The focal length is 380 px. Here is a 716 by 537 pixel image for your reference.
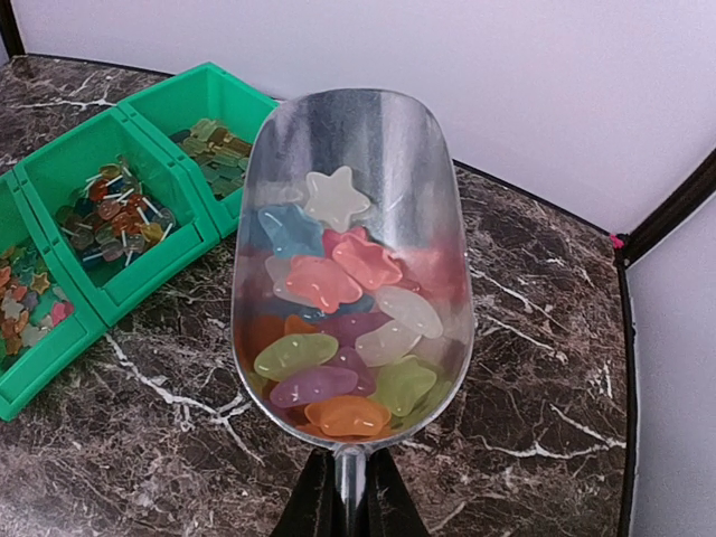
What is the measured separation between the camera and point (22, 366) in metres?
0.207

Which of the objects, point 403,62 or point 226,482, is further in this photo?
point 403,62

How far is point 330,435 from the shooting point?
8.1 centimetres

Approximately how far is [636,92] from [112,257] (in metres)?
0.585

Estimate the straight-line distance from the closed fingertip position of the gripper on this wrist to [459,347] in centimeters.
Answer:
4.3

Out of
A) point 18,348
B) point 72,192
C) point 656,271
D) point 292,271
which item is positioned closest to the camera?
point 292,271

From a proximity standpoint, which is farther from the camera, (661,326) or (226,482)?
(661,326)

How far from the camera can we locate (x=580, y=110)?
0.376 metres

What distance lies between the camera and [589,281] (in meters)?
0.410

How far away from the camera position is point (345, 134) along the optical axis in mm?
118

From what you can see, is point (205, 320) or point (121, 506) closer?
point (121, 506)

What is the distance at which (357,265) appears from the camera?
4.32 inches

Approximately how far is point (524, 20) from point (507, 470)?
0.443m

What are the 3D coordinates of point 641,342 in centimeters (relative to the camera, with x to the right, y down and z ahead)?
(41.0, 10.3, 42.0)

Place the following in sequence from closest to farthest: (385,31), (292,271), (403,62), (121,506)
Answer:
(292,271) < (121,506) < (385,31) < (403,62)

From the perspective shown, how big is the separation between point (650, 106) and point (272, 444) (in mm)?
535

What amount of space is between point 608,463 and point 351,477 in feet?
1.216

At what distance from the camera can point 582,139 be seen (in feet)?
1.326

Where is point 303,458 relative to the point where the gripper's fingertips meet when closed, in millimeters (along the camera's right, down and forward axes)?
(-33, 89, 167)

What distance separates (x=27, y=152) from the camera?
1.174 ft

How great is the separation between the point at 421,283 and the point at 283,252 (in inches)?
1.58

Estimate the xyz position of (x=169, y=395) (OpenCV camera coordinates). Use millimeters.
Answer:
(-138, 98, 265)

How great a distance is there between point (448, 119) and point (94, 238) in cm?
42.5

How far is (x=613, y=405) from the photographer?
326 millimetres

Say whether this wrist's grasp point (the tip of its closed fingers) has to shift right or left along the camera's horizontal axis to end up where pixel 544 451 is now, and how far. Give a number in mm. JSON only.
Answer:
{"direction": "right", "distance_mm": 179}

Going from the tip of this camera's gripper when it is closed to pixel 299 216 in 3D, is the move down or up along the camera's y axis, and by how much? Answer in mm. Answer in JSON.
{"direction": "up", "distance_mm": 67}

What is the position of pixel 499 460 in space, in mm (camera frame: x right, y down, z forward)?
(130, 163, 282)
